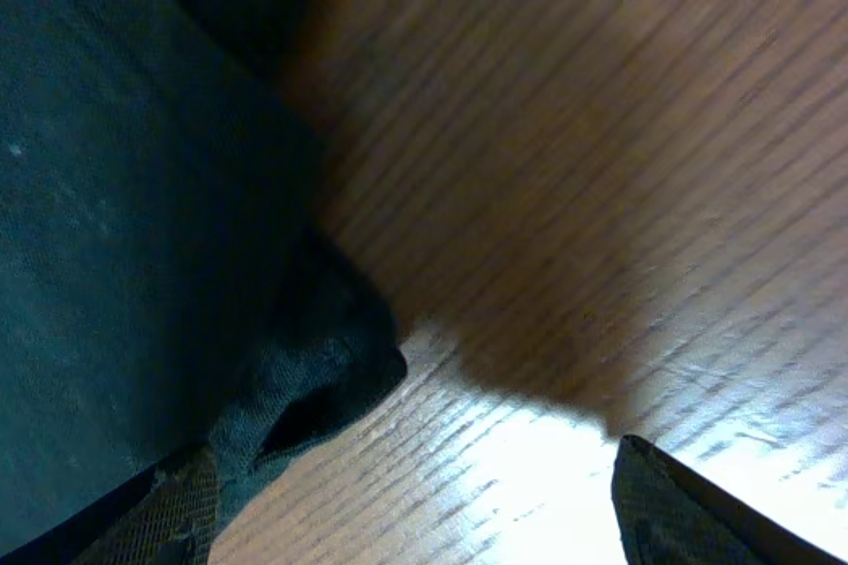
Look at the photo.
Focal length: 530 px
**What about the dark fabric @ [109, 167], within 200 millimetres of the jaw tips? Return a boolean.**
true

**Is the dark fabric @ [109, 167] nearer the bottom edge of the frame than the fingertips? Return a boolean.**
false

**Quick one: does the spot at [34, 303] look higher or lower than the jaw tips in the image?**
higher

